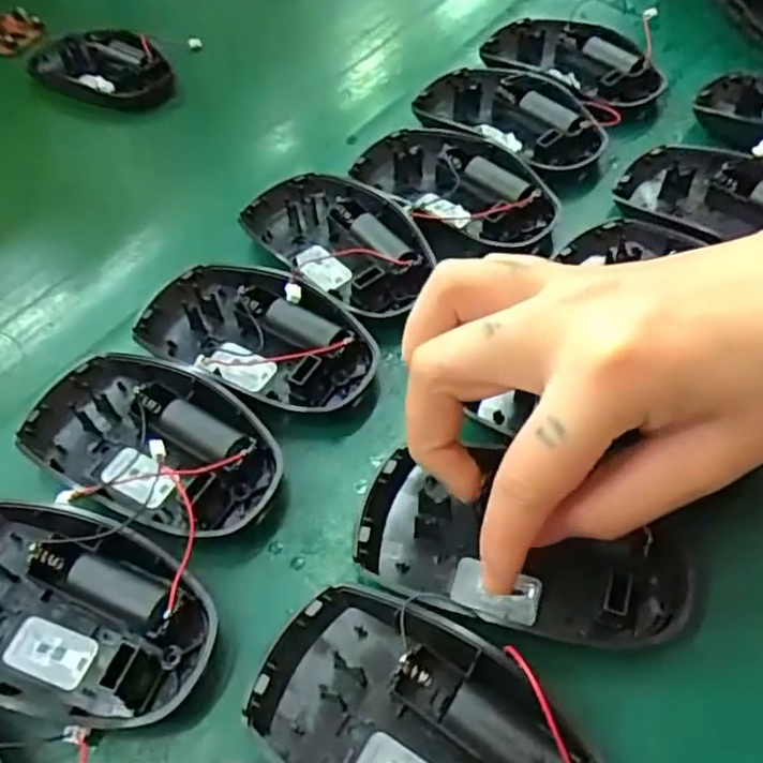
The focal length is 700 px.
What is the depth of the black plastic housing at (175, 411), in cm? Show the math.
Edges: (54, 384), (269, 506)
Physical size ≈ 9.1 cm
Size in the image = √((269 - 54)² + (506 - 384)²) = 247 px
Depth = focal length · physical size / size in the image = 700 · 9.1 / 247 = 25.8 cm
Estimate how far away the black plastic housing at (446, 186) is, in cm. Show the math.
Edges: (397, 131), (528, 253)
Physical size ≈ 8.6 cm
Size in the image = √((528 - 397)² + (253 - 131)²) = 179 px
Depth = focal length · physical size / size in the image = 700 · 8.6 / 179 = 33.6 cm
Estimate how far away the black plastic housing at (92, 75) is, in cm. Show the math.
Edges: (29, 58), (175, 87)
Physical size ≈ 9.2 cm
Size in the image = √((175 - 29)² + (87 - 58)²) = 149 px
Depth = focal length · physical size / size in the image = 700 · 9.2 / 149 = 43.2 cm
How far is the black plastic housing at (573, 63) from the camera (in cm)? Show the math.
Edges: (493, 32), (665, 88)
Physical size ≈ 10.0 cm
Size in the image = √((665 - 493)² + (88 - 32)²) = 181 px
Depth = focal length · physical size / size in the image = 700 · 10.0 / 181 = 38.7 cm
